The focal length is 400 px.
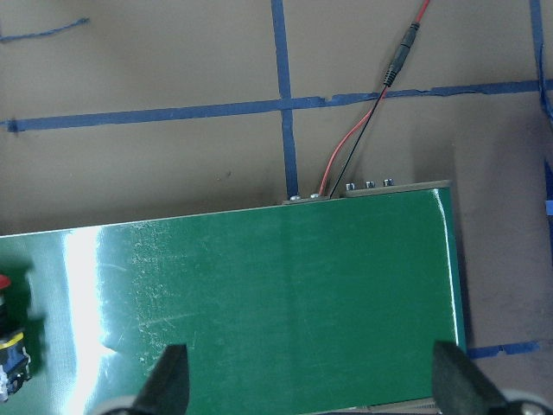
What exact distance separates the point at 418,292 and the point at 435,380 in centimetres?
15.9

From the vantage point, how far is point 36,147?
34.4 centimetres

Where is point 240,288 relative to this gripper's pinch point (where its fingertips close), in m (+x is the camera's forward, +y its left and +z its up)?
(0.127, 0.039, 0.000)

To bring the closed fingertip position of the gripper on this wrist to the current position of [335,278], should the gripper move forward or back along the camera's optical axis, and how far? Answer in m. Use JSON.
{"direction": "forward", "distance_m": 0.130}

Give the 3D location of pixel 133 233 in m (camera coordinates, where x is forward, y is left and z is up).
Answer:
(0.282, 0.102, -0.018)

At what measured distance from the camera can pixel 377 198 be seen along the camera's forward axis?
29.1cm

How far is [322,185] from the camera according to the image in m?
0.351

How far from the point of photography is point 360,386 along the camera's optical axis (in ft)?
0.952

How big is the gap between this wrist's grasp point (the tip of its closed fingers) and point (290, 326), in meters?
0.131

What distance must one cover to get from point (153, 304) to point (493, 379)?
12.19 inches

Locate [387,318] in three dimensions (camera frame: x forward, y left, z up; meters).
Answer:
(0.292, -0.079, -0.081)

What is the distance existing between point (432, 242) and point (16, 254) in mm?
295

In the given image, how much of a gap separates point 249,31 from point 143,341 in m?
0.267

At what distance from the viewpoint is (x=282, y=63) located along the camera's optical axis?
13.90 inches

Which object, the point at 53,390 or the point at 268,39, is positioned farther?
the point at 268,39

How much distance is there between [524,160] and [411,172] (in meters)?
0.106

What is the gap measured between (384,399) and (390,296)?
7.4 centimetres

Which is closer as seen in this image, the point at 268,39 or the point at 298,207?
the point at 298,207

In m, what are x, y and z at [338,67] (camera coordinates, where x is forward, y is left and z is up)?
(0.355, -0.053, 0.123)

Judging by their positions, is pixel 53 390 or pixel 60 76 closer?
pixel 53 390

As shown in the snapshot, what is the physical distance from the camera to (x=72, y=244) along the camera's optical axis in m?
0.280

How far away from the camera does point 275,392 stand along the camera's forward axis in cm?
28.7

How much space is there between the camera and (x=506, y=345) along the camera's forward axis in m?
0.366

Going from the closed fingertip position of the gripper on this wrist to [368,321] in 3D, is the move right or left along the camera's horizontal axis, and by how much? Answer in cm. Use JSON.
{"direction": "right", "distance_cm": 5.4}

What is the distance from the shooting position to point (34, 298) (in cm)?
28.0
